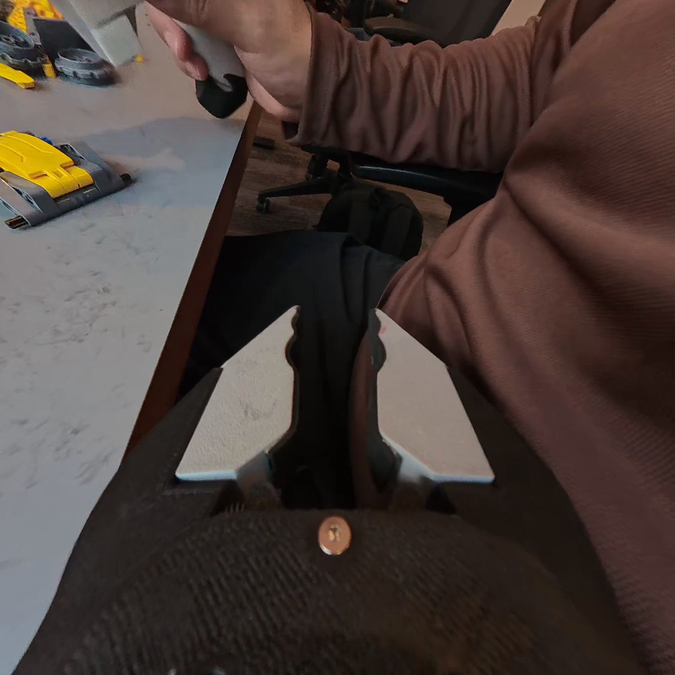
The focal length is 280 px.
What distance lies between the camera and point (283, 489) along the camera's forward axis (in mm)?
211

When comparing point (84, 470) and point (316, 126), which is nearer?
point (84, 470)

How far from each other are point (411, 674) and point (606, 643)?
3.0cm

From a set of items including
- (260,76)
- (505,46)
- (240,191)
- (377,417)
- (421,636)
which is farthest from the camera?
(240,191)

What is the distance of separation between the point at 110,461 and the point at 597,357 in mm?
177

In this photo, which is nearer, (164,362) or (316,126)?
(164,362)

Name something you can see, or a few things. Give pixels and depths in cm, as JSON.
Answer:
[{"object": "table", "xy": [91, 328], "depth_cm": 12.8}, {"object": "yellow-grey model", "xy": [54, 175], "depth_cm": 15.3}]

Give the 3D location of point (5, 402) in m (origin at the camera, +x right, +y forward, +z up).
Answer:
(-0.124, 0.105, -0.024)

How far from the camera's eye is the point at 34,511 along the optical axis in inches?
3.56

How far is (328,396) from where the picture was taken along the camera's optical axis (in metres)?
0.243

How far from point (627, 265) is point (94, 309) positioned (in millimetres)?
215

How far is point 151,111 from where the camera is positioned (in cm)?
24.4

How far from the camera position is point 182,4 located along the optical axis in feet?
0.538

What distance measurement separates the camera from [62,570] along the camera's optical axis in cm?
8.5

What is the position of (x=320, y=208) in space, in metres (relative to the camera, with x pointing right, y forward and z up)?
(-0.083, 1.375, 0.627)

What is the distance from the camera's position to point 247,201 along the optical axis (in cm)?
129.2

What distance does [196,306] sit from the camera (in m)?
0.161

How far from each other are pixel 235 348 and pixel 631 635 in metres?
0.244
